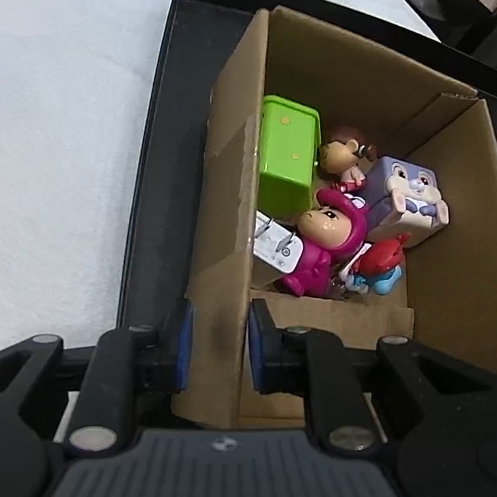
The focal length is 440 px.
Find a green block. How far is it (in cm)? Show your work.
Pixel: (288, 125)
Edge pixels: (283, 217), (292, 101)
Apparent span = √((292 − 283)² + (217 − 101)²) = 116 px
Real span ≈ 6.4 cm
Depth = focal length × real span / apparent span = 440 × 6.4 / 116 = 24.3 cm
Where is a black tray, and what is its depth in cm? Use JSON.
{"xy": [213, 8], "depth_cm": 33.9}
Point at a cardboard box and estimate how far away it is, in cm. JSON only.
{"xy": [459, 283], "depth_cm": 23.1}
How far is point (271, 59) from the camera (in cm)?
23.7
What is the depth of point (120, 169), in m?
0.263
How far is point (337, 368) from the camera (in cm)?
8.2
